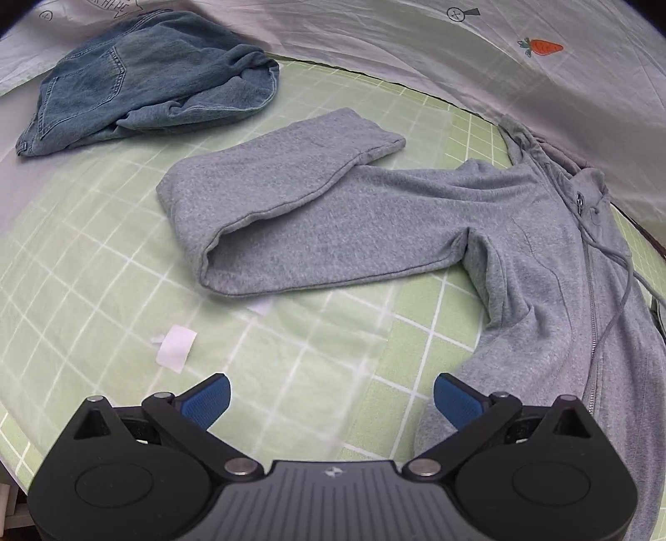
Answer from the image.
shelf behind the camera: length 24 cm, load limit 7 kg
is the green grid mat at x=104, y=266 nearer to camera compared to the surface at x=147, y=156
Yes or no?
yes

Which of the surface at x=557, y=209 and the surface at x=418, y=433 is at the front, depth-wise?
the surface at x=418, y=433

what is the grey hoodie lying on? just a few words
a green surface with white grid lines

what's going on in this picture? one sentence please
a black gripper with blue pads is held over a grey zip-up hoodie with one sleeve folded back, lying on a green grid surface with some bunched-up denim behind it.

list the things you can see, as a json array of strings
["grey zip-up hoodie", "folded denim garment", "green grid mat", "pale sheet with a carrot print", "small pale tag", "black gripper with blue pads"]

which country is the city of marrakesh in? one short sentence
marrakesh is in morocco.

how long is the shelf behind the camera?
the shelf behind the camera is 24 cm long.

